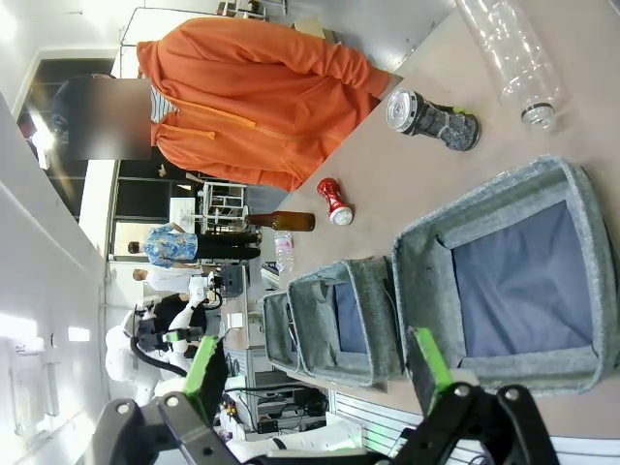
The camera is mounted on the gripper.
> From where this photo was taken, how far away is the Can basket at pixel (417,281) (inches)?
19.3 inches
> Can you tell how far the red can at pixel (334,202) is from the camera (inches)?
30.6 inches
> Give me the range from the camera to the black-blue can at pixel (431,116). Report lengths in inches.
16.0 inches
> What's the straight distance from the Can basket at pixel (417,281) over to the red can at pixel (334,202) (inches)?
13.3 inches
